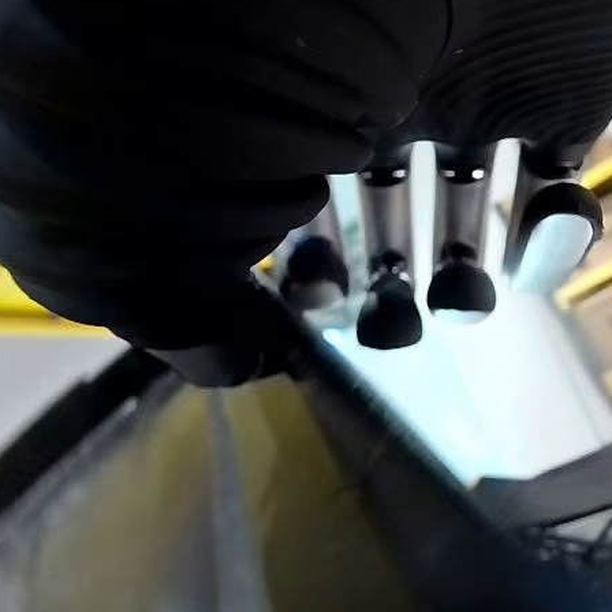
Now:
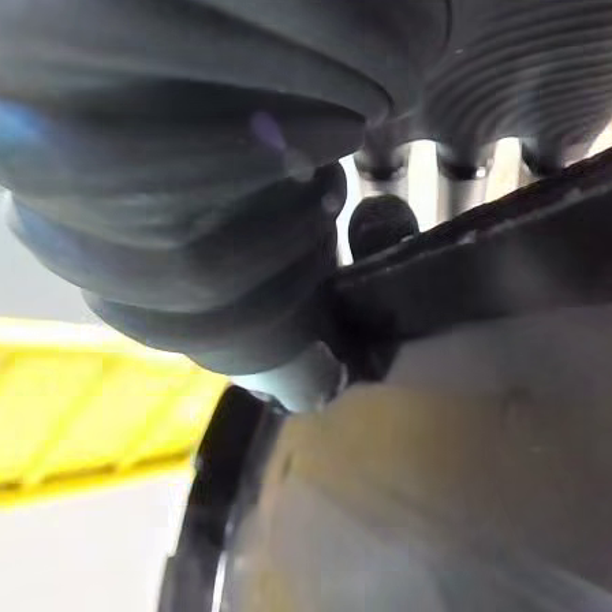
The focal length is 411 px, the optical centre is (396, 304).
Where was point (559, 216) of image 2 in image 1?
moved
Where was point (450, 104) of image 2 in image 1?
on the gripper
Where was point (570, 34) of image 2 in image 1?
on the gripper
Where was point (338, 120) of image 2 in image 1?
on the gripper
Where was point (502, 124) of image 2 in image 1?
on the gripper
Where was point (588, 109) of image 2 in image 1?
on the gripper
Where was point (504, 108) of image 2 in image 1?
on the gripper
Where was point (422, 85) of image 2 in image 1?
on the gripper
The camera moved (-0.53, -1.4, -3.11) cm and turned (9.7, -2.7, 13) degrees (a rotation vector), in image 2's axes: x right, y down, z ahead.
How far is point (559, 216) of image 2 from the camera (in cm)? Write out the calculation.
Match in image 1: it moved, so can't triangulate
Depth by eye ≈ 6.2 cm
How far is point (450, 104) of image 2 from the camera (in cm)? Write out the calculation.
Match in image 1: it moves with the camera, so can't triangulate
Depth by eye ≈ 7.7 cm
